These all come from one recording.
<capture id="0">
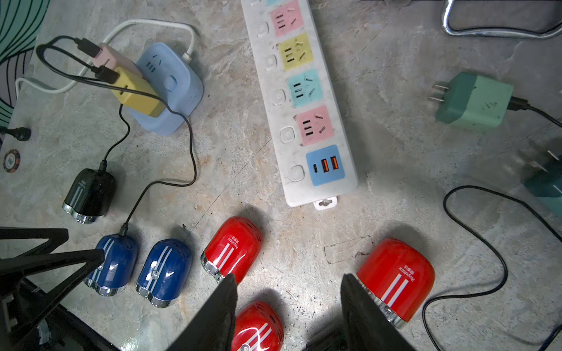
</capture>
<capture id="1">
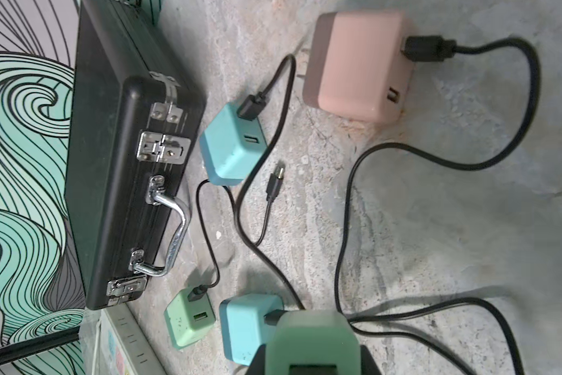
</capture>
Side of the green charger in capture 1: left.
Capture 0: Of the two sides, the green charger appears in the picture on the right.
